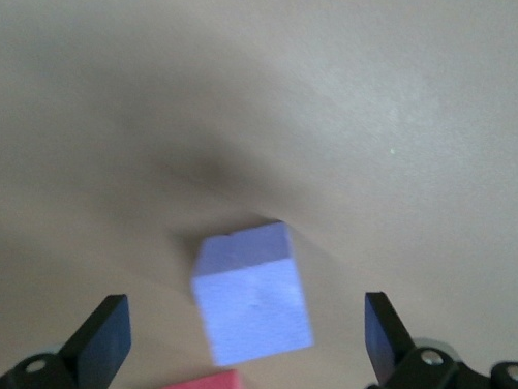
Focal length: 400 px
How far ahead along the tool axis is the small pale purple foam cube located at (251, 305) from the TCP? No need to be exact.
Approximately 6 cm
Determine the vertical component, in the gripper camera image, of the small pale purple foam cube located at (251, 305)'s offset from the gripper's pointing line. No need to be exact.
Down: 4 cm
